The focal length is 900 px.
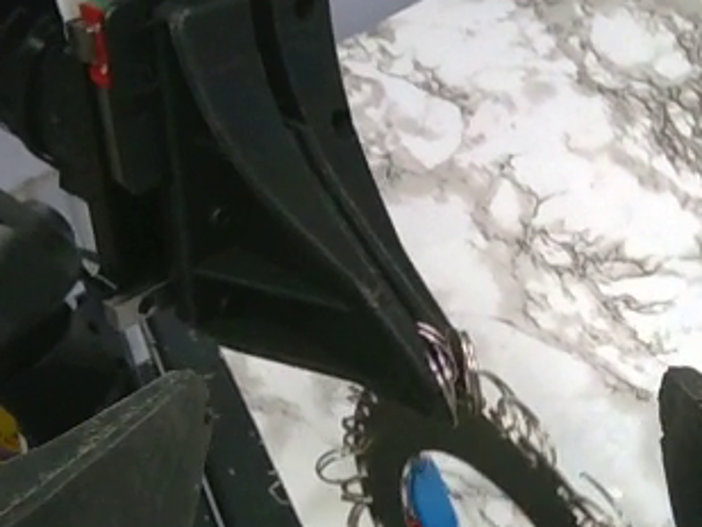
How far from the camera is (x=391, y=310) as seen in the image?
23.5 centimetres

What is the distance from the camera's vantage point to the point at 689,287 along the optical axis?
45.0 centimetres

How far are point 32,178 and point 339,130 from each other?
58.6 centimetres

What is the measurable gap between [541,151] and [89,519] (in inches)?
19.68

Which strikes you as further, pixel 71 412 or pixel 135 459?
pixel 71 412

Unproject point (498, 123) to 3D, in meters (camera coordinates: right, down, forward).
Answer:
(0.102, -0.096, 0.610)

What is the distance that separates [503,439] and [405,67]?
0.52 meters

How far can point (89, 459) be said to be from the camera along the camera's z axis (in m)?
0.11

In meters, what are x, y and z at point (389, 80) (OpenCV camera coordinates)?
(0.031, -0.142, 0.698)

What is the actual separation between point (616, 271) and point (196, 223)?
29.5cm

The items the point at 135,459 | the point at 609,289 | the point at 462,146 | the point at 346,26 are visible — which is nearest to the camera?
the point at 135,459

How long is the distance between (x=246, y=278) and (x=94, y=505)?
0.478 ft

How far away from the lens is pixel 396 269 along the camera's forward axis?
241 millimetres

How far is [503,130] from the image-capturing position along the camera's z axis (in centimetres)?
60.2

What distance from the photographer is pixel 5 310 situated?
17.76 inches

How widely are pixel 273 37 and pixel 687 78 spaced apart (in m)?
0.42

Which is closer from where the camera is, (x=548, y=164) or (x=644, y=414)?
(x=644, y=414)

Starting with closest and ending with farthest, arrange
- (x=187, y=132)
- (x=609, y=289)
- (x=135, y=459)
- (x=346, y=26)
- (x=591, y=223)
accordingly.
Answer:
(x=135, y=459), (x=187, y=132), (x=609, y=289), (x=591, y=223), (x=346, y=26)

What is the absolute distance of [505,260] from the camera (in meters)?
0.51

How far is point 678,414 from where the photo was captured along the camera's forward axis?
129 mm

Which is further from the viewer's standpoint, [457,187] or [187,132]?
[457,187]

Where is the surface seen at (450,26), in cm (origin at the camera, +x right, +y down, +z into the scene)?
(8.2, -19.4, 72.6)

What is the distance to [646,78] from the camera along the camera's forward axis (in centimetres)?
58.7
